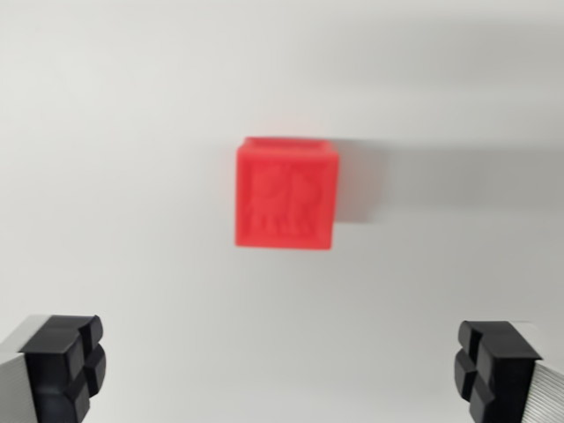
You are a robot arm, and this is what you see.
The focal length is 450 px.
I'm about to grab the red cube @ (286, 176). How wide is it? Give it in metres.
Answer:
0.052 m
